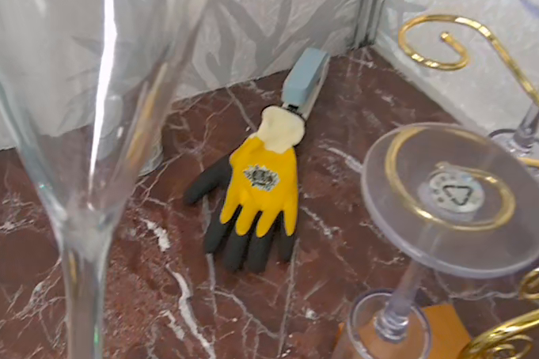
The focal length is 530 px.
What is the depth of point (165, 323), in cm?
54.8
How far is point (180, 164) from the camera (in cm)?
71.3
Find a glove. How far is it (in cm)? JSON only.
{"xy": [256, 219], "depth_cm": 61.6}
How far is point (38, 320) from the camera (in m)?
0.552
